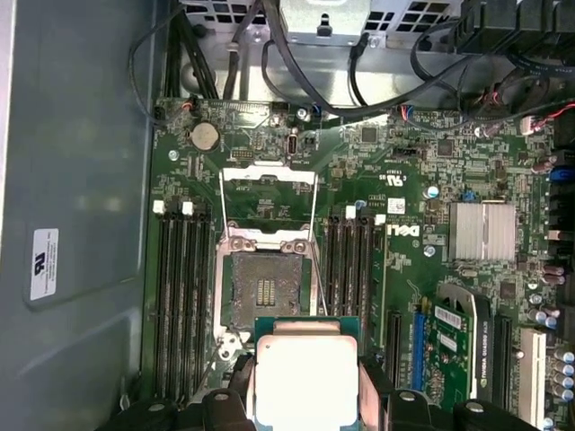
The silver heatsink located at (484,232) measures 48 mm across.
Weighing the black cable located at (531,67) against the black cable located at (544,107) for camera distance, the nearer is the black cable located at (531,67).
